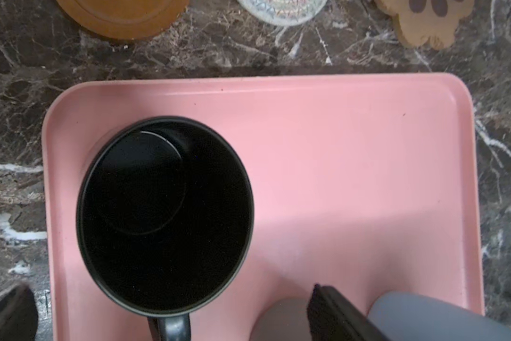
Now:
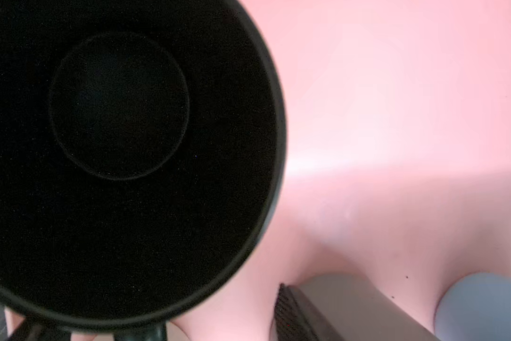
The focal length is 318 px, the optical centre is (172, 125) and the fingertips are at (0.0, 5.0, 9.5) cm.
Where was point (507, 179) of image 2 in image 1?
[400, 221]
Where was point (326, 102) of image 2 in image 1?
[277, 174]
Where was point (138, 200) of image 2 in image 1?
[153, 247]
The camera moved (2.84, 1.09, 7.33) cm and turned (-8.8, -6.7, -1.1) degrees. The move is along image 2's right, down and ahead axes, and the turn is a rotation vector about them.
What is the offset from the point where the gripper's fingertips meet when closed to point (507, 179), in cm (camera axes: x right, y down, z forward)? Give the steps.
Match in image 1: (400, 221)
Lens distortion: small
With the camera's turn undone = (400, 221) rotated by (8.8, 6.7, 1.1) degrees = (450, 181)
Shift in x = 450 − 507 = -57 px
Pixels from centre = 450 − 172 = 278 px
Depth = (focal length × move right − pixels from centre × move ahead) / shift = (318 × 2.84 − 278 × 7.33) / (-57) = (903.12 − 2037.74) / (-57) = -1134.62 / (-57) = 19.9 cm
Right of the camera ≈ 21.1 cm
Down from the camera ≈ 3.2 cm
From the fingertips = (right, down, depth) − fingertips = (21.1, 3.2, 19.9) − (0.0, 5.0, 9.5) = (21.1, -1.8, 10.4) cm
Between the fingers? no
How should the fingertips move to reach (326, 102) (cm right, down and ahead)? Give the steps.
Match in image 1: (277, 174)
Lens distortion: small, but non-square pixels can throw off triangulation
Depth by eye ≈ 17.6 cm
Right of the camera = (x − centre x) × depth / focal length = (326 − 172) × 17.6 / 318 = 8.5 cm
Down from the camera = (y − centre y) × depth / focal length = (102 − 125) × 17.6 / 318 = -1.3 cm
From the fingertips = (right, down, depth) − fingertips = (8.5, -1.3, 17.6) − (0.0, 5.0, 9.5) = (8.5, -6.3, 8.1) cm
Between the fingers? no
